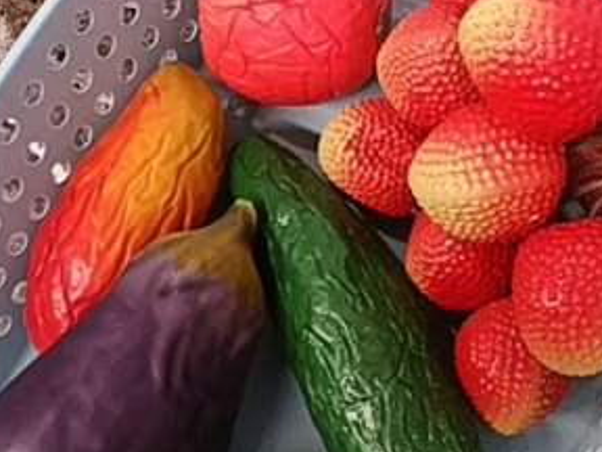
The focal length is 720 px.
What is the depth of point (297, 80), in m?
0.23
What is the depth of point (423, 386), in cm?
18.4
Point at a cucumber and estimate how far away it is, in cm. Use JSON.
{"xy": [362, 346], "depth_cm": 19.1}
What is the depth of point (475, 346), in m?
0.19
